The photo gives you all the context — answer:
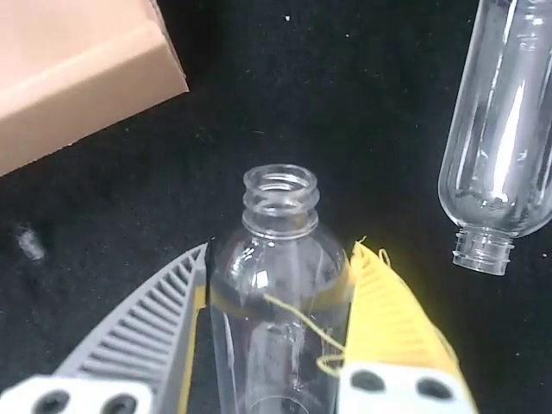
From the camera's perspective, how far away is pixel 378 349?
0.090m

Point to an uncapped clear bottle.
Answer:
(278, 260)

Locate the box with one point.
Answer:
[78, 70]

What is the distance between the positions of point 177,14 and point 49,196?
11.4 cm

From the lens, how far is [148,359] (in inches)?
3.40

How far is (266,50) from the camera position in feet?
0.667

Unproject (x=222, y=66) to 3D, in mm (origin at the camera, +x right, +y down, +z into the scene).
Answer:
(-27, -72, 203)

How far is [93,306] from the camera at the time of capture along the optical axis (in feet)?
0.615

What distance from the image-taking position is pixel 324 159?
0.195 metres

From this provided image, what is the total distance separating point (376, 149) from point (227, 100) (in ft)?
0.262

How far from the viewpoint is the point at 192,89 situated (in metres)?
0.201

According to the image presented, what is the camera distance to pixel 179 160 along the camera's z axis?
19.6 centimetres

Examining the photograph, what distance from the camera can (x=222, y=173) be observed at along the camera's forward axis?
0.195 metres

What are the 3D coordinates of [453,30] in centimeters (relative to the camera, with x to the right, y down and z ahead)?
(9.2, -9.1, 20.2)

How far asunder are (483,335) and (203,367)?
5.09 inches

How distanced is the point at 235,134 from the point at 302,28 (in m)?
0.066
